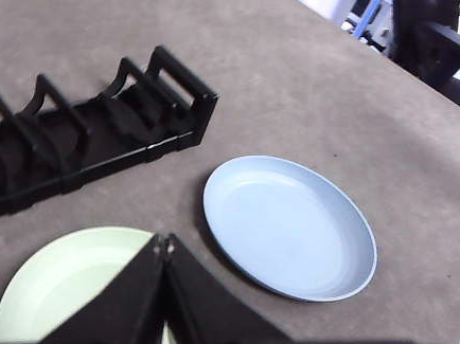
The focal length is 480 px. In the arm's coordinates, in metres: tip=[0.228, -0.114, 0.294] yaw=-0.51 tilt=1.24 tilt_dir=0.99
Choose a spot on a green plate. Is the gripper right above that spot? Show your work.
Green plate: pixel (76, 285)
Spot straight below the gripper: below the image
Error right in the image ≈ -0.021 m
Error up in the image ≈ 0.172 m
Image right, in the arm's axes = (cos(yaw), sin(yaw)) = (cos(-0.51), sin(-0.51)) = (0.873, -0.488)
Image up, in the arm's axes = (-sin(yaw), cos(yaw)) = (0.488, 0.873)
Move = error right × image right + error up × image up = -0.021 × (0.873, -0.488) + 0.172 × (0.488, 0.873) = (0.066, 0.160) m
Goal = tip + move = (0.228, -0.114) + (0.066, 0.160) = (0.294, 0.046) m
Distance to move = √(0.066² + 0.160²) = 0.173 m
Lined up (within 0.02 m)? 0.173 ≥ 0.02, so no
